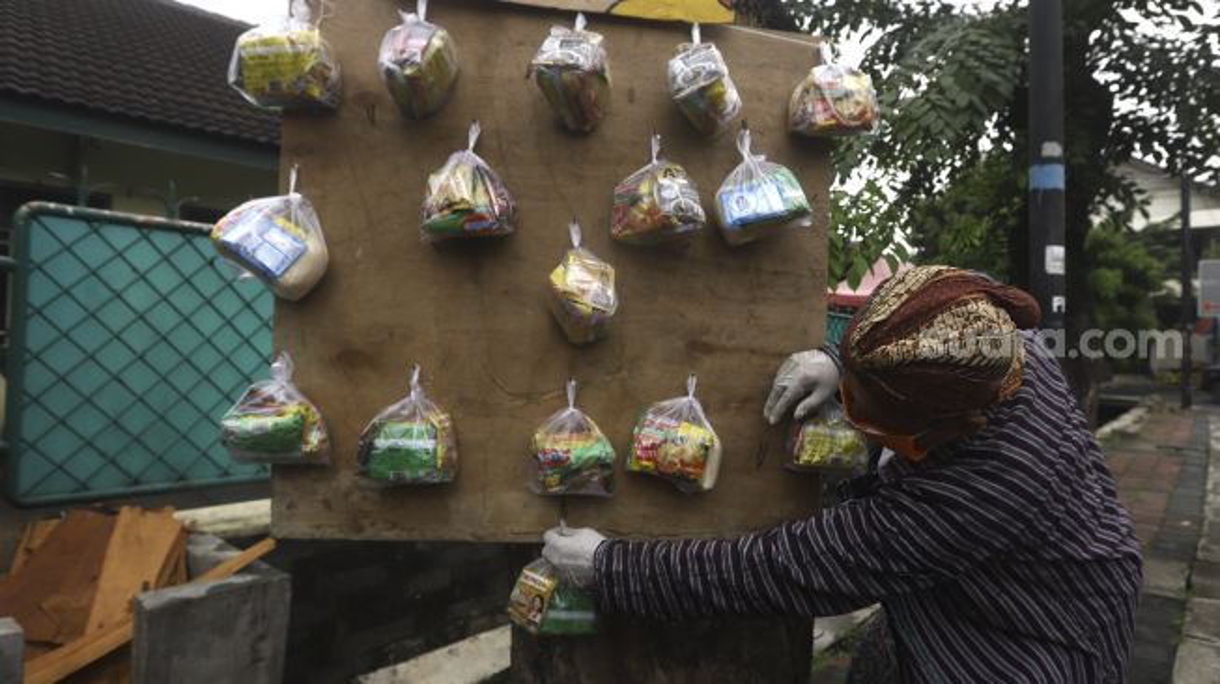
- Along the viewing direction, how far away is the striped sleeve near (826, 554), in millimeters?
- 1144 mm
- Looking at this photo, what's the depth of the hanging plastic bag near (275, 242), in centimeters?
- 119.2 cm
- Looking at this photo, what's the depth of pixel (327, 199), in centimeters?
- 127.1 cm
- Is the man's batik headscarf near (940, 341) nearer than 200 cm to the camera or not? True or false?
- True
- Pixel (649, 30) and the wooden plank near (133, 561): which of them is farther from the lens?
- The wooden plank near (133, 561)
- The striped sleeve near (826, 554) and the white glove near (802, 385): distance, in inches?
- 9.8 in
